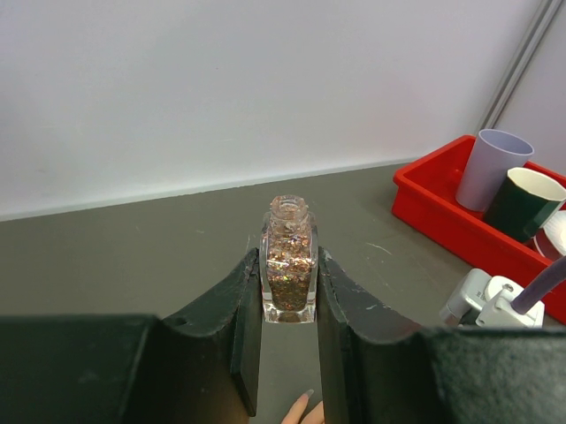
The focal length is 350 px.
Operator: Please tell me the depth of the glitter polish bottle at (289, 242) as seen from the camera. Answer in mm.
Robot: Looks like 119 mm.
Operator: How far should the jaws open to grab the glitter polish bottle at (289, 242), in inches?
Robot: That'd be about 0.8 in.
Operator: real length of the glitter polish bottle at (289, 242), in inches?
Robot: 1.9 in.
